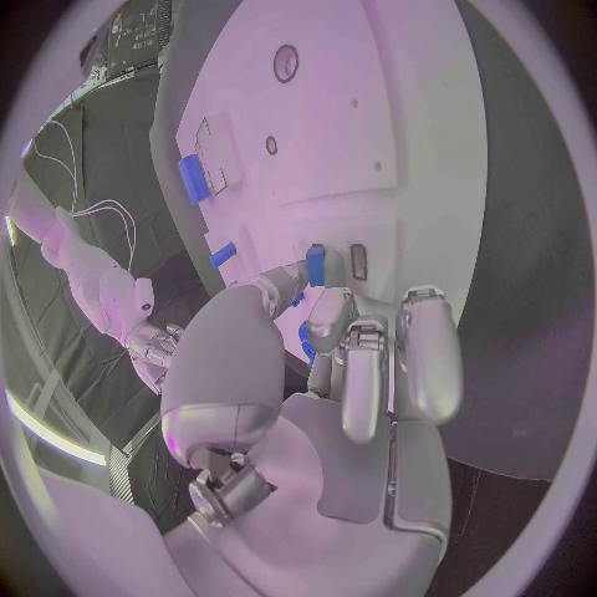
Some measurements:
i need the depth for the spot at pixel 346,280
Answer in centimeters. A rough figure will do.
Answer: about 13cm
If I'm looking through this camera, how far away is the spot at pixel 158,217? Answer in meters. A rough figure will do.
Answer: about 0.75m
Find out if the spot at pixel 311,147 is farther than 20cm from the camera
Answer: no
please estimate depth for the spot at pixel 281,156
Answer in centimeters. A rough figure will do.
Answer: about 11cm
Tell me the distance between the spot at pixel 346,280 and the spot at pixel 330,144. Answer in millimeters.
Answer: about 81mm
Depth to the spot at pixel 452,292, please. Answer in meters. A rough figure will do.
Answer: about 0.08m
